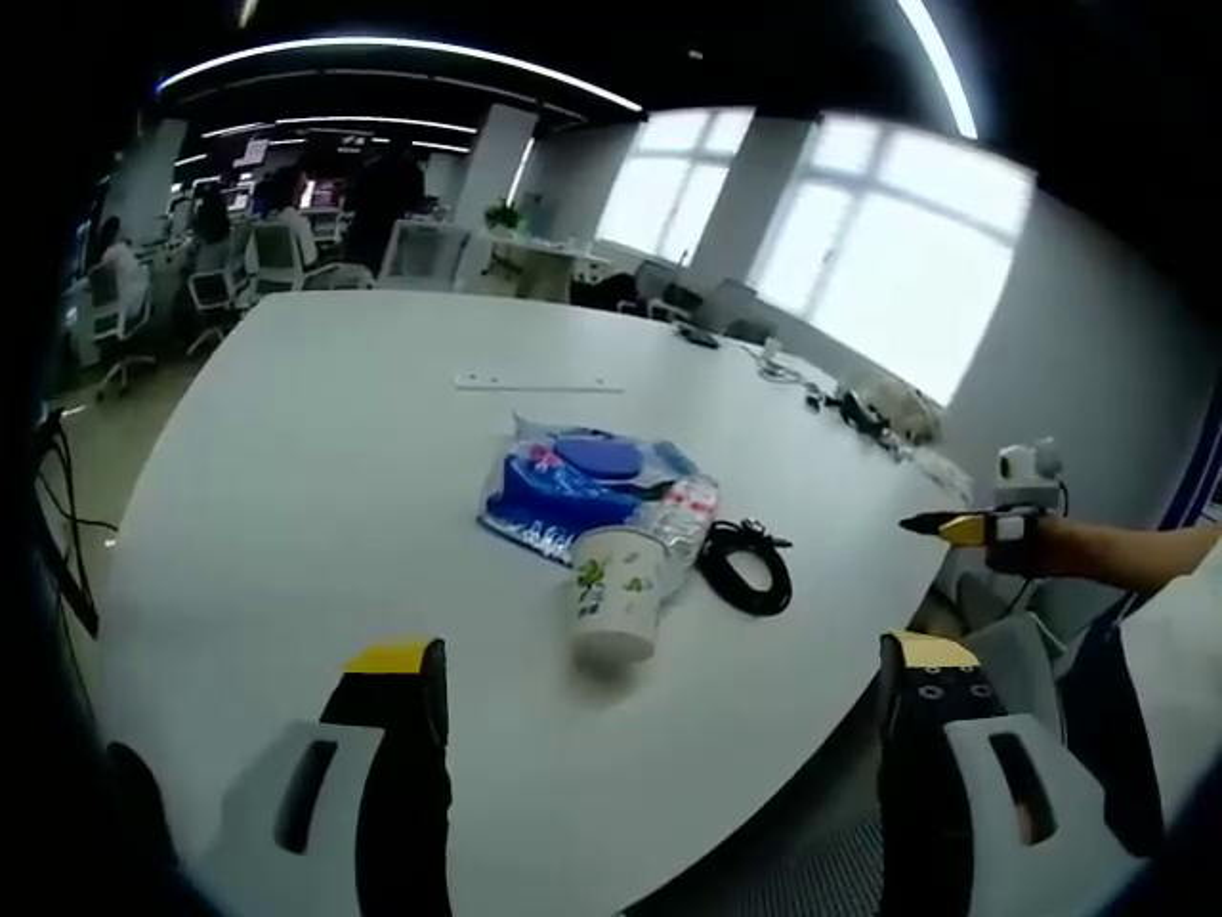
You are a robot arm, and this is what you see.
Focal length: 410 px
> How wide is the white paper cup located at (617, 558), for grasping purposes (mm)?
60 mm.
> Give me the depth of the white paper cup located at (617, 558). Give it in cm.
26.8 cm.
